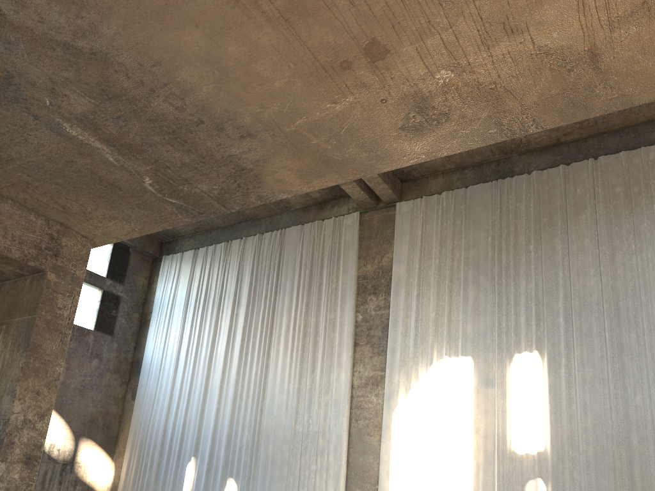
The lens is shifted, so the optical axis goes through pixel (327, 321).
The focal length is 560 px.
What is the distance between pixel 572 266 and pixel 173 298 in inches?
471

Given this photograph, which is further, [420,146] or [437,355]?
[437,355]

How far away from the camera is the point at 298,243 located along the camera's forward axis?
1597 cm

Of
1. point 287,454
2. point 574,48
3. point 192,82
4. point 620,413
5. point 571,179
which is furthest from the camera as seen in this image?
point 287,454

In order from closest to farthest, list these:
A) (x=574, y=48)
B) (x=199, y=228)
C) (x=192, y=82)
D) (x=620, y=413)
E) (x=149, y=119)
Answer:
(x=574, y=48) → (x=192, y=82) → (x=149, y=119) → (x=620, y=413) → (x=199, y=228)

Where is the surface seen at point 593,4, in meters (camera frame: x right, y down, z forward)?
(1.48, -1.76, 3.12)

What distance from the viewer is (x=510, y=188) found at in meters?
12.9

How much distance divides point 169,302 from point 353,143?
48.4 ft

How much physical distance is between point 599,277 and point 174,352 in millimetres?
11947

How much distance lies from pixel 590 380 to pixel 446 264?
416cm

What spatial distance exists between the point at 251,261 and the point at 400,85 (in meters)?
13.2

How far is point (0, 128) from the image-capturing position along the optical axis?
4726mm

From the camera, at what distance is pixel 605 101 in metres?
3.82

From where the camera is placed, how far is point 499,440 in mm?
11283

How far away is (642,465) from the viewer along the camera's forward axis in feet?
32.5

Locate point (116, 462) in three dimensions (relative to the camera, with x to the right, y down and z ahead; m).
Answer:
(-6.55, 4.38, 17.43)

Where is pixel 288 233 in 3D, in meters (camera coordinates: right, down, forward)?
(-1.14, -2.55, 16.31)

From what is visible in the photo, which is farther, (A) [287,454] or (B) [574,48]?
(A) [287,454]

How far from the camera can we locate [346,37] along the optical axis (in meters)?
3.49

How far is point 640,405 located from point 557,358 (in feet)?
5.56

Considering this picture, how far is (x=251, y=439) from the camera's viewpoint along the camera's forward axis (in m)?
14.6

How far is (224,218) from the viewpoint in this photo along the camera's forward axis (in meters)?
17.7

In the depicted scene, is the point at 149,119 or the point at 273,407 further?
the point at 273,407
